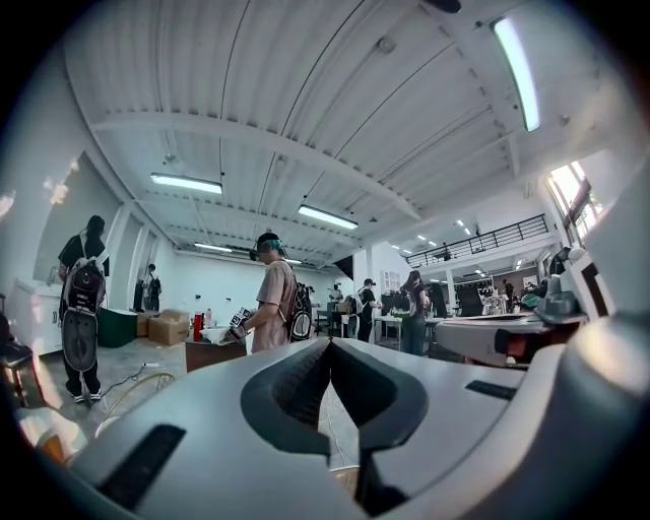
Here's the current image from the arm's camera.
How far back from the lens is pixel (274, 139)? Answer: Roughly 4 ft.
Which sits closer to the camera, pixel (364, 148) or pixel (421, 222), in this frame? Answer: Pixel (364, 148).
Could you check if pixel (409, 330) is closer to the camera than 15 ft? Return a boolean. Answer: True
Checking: how far is pixel (381, 189) from my camera right now? Answer: Roughly 7 ft.
How much is the distance from pixel (330, 165) to pixel (421, 222)? Answer: Roughly 7 ft.
Less than 4.3 ft from the camera: is that where pixel (330, 165) is? Return a boolean. Answer: False
I'd like the distance from the camera to pixel (329, 193). Answer: Roughly 8 ft.
